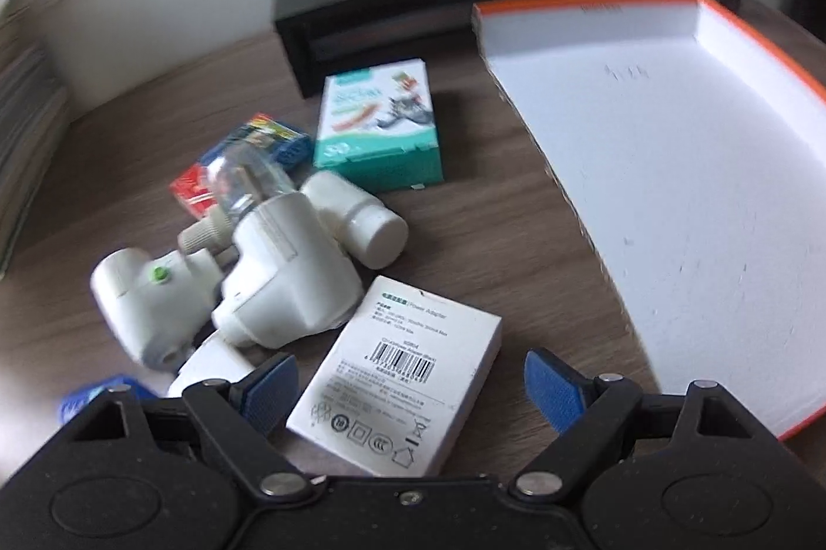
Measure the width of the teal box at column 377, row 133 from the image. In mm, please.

It measures about 70 mm.

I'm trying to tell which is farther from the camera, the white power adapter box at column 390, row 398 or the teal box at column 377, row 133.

That's the teal box.

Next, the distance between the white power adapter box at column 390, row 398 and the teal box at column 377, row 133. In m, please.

Around 0.150 m, point to point.

